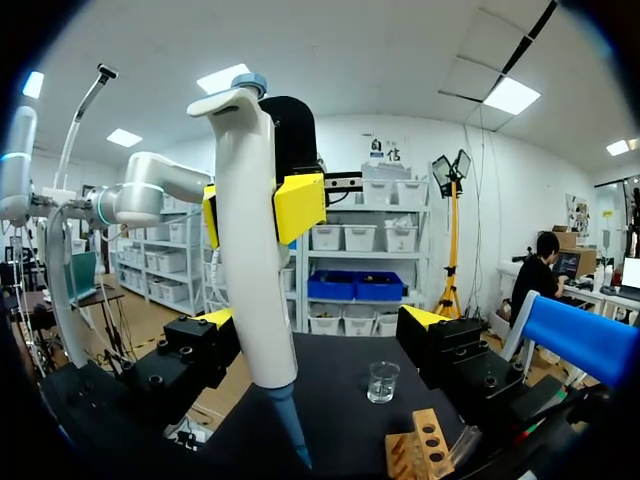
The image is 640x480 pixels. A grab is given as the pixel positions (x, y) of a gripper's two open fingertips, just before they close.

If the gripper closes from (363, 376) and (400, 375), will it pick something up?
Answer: Yes

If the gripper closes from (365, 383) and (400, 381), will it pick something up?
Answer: Yes

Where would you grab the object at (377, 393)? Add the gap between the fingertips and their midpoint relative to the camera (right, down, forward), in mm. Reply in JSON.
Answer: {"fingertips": [[362, 378], [401, 382]], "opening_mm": 86, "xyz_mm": [125, 314, 360]}

